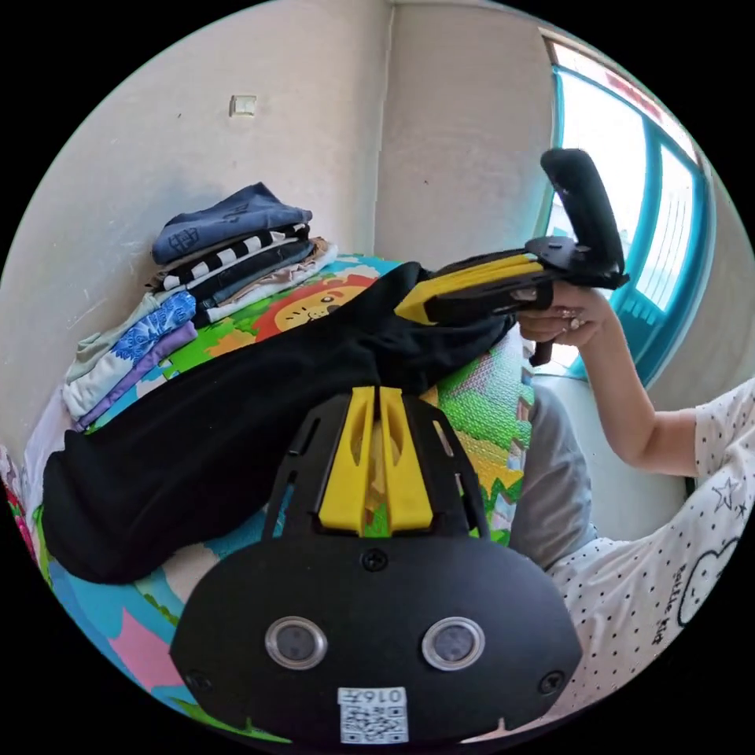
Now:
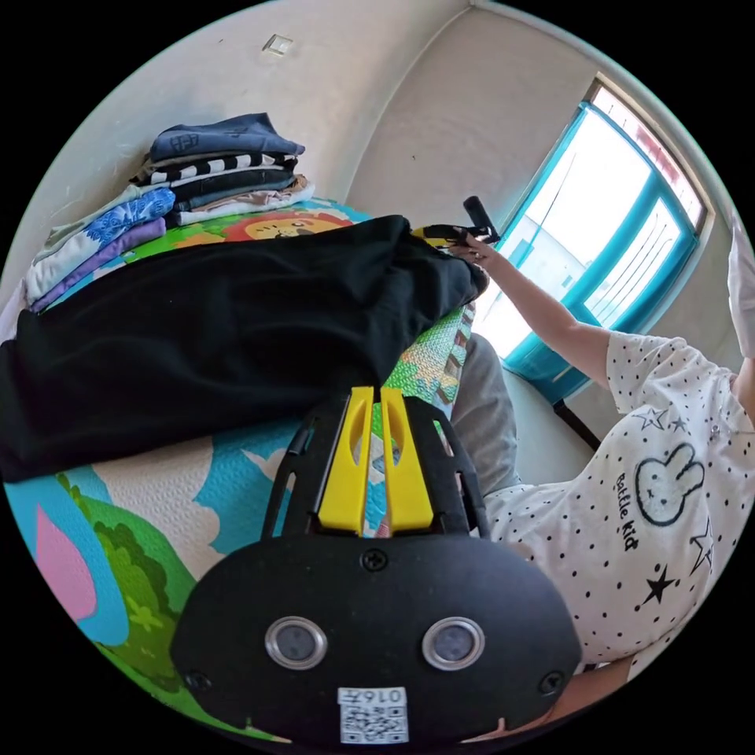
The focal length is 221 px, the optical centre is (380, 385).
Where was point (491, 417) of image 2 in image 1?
[561, 482]
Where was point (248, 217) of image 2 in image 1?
[277, 299]
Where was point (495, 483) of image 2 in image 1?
[566, 547]
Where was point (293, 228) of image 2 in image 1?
[323, 306]
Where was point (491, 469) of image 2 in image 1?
[561, 534]
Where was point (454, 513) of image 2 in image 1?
on the gripper
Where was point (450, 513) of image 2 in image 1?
on the gripper
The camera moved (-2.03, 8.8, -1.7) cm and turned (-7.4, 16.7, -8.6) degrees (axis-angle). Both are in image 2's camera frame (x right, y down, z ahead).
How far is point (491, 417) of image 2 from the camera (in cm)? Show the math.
Match in image 1: (561, 482)
Lens distortion: too large to triangulate
Depth ≈ 34.0 cm
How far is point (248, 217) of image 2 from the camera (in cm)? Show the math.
Match in image 1: (277, 299)
Lens distortion: too large to triangulate
Depth ≈ 35.3 cm
